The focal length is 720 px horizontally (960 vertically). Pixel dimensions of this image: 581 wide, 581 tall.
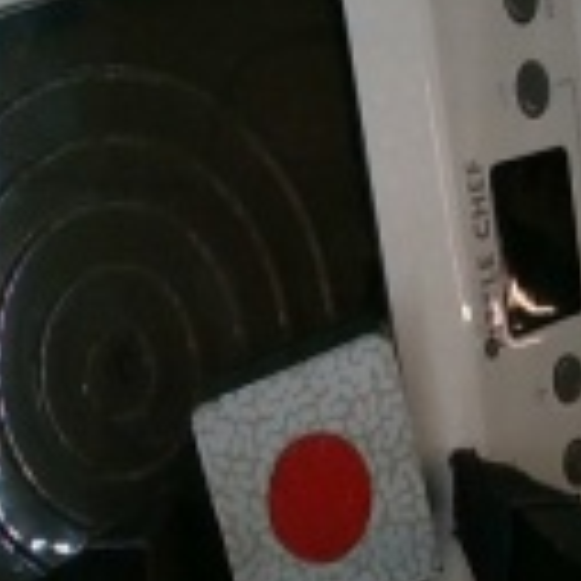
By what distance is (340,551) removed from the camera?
13.2cm

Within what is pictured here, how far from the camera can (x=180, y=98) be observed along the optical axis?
0.488 ft

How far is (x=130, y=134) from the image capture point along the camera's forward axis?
0.15 meters

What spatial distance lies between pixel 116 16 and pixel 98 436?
0.210 feet

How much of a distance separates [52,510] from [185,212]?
0.06 m

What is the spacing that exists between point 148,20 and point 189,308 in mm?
44

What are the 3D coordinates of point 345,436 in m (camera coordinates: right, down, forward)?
(0.010, 0.020, 0.131)

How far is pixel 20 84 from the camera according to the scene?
0.486 ft

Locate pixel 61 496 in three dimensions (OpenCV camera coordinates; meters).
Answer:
(-0.049, 0.033, 0.151)

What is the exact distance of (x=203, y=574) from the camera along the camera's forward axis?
0.15 meters

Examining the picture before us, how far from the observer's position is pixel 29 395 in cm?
15.0

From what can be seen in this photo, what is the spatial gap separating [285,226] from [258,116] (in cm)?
1.7

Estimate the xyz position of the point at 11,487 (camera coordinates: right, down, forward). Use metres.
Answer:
(-0.059, 0.031, 0.151)

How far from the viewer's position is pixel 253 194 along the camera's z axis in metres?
0.15

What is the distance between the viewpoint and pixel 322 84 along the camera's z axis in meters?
0.15

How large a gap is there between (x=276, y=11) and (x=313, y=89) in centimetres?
1.3

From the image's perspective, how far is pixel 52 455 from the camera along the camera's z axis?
151 millimetres
